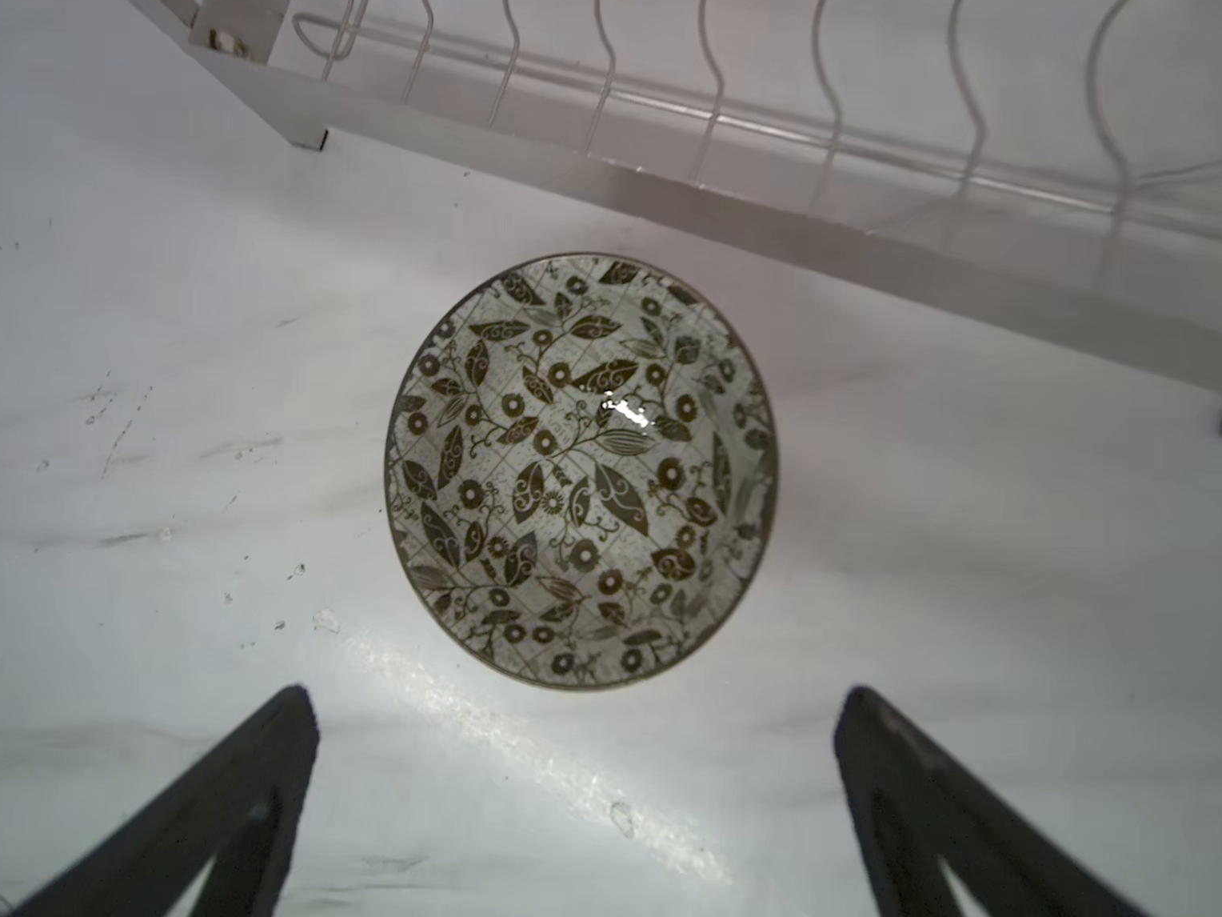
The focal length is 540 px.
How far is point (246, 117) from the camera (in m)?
0.27
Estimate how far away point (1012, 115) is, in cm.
19.2
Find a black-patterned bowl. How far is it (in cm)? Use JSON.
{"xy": [578, 473], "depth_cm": 20.4}
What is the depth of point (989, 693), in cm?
17.5
